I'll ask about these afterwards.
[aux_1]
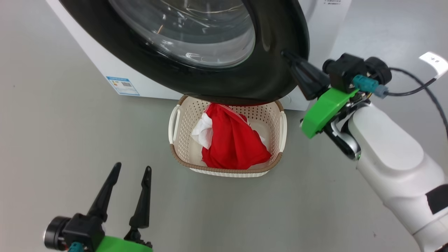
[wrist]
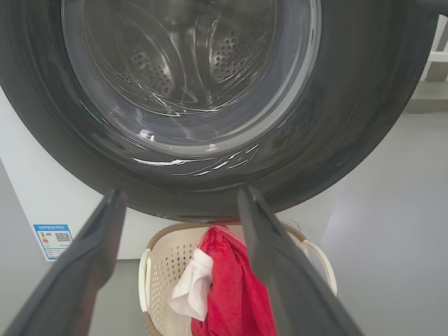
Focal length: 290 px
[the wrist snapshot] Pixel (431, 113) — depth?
approx. 1404 mm
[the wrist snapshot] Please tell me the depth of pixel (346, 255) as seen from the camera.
approx. 707 mm
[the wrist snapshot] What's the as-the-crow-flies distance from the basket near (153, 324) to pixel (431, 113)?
approx. 1495 mm
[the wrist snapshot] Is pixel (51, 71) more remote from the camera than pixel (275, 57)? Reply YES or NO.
NO
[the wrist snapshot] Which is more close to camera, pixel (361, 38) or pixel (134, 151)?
pixel (361, 38)
